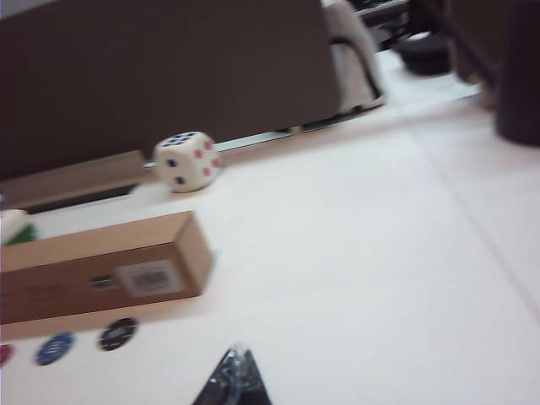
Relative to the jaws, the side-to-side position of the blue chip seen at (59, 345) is 20.8 cm to the left.
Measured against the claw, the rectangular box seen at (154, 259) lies left.
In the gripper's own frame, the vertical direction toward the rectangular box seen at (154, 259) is down.
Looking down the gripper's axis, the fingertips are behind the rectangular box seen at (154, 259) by 22.7 cm.
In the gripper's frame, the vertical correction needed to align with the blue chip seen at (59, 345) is 23.9 cm down.
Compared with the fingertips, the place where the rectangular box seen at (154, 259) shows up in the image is higher.
